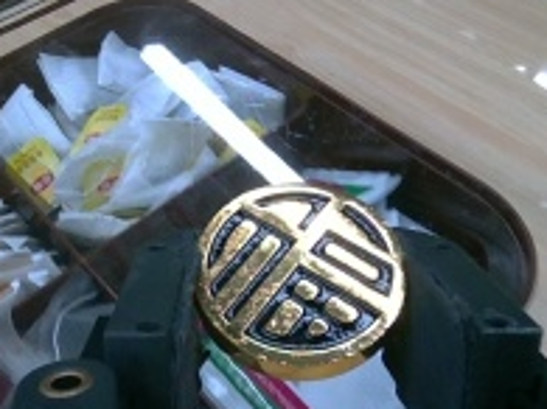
Give me the range from the camera to the surface at <147, 219>. (in inches)
About 9.5 inches.
What's the z-distance of the surface at <366, 401> from the camera? (in inches)
About 7.6 inches.
Is the surface at <273, 329> set back farther from the camera than the surface at <57, 278>?
No.
Need to know if the surface at <91, 273> is further from the camera than the surface at <525, 407>.
Yes.
Camera distance of the surface at <130, 166>? (in inches)
About 10.5 inches.
Distance of the surface at <91, 273> relative to the surface at <147, 219>? (in inches)
About 1.2 inches.
What's the spatial distance between the surface at <525, 407> and the surface at <273, 329>? (in inches)
About 1.4 inches.
